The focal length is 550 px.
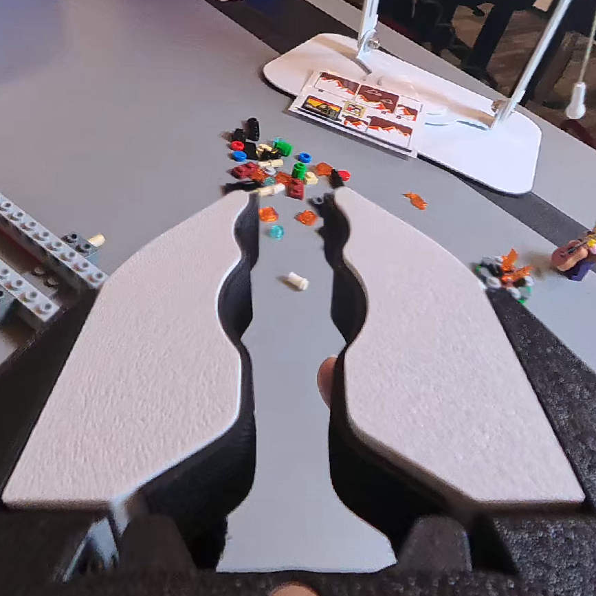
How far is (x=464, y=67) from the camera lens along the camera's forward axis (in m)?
1.959

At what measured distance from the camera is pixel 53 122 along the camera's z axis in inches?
12.13

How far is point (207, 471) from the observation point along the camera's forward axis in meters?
0.072

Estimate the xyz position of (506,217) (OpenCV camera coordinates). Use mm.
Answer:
(142, -58, 372)

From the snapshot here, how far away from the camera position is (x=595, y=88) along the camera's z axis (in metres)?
3.185

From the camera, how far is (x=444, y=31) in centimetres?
171.7

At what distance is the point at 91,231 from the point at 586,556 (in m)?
0.242

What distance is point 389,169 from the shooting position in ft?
1.226

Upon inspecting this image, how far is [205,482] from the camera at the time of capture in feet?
0.238

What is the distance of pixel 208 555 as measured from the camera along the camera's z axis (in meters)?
0.181

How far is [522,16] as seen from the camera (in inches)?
154.86

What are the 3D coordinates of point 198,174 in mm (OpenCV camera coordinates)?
(-57, -74, 311)

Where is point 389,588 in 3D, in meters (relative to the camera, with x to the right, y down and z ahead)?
(0.009, 0.026, 0.056)
